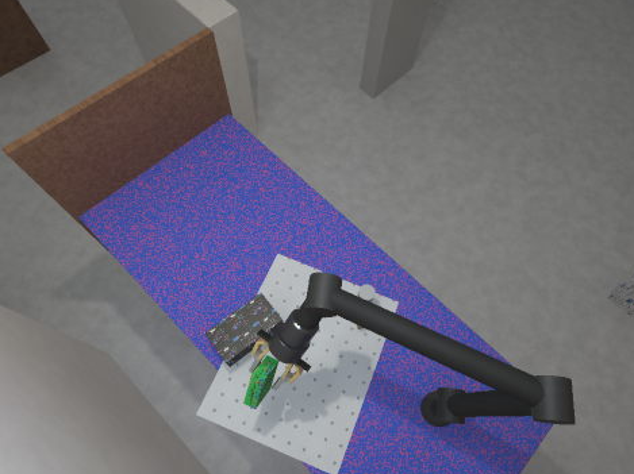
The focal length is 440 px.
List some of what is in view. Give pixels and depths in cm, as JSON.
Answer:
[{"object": "box", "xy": [261, 381], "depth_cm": 89.6}]

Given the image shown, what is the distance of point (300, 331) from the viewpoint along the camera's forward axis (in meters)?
0.826

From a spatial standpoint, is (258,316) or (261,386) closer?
(261,386)

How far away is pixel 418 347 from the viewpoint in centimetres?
73.9

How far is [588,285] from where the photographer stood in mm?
2138

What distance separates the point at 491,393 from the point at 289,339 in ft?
1.283

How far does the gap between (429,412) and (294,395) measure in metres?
0.324

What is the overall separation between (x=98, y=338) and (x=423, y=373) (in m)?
1.522

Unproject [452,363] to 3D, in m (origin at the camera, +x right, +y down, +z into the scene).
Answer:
(0.225, 0.213, 0.720)

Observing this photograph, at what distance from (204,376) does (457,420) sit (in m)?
1.303

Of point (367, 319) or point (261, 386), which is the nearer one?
point (367, 319)

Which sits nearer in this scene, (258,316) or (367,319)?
(367,319)

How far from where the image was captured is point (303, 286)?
118.0cm

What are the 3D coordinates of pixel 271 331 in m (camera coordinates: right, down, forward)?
(-0.111, 0.233, 1.088)

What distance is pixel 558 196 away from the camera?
235.3 centimetres

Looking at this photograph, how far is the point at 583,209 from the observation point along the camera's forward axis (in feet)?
7.616

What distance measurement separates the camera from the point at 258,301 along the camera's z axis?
1.097m

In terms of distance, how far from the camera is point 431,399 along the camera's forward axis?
1.032 m
